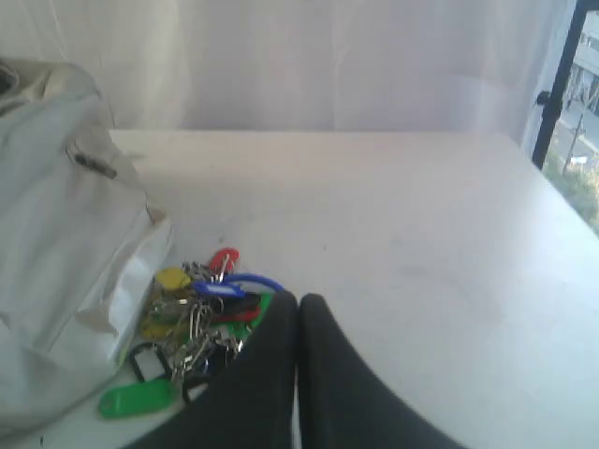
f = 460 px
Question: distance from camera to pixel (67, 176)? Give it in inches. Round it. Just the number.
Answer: 17

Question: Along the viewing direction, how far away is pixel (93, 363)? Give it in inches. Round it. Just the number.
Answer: 13

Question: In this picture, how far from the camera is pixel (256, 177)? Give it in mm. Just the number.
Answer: 605

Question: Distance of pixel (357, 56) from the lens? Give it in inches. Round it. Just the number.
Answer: 29

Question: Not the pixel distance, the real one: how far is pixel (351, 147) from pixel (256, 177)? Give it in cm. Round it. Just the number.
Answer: 16

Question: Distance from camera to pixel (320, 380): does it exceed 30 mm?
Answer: yep

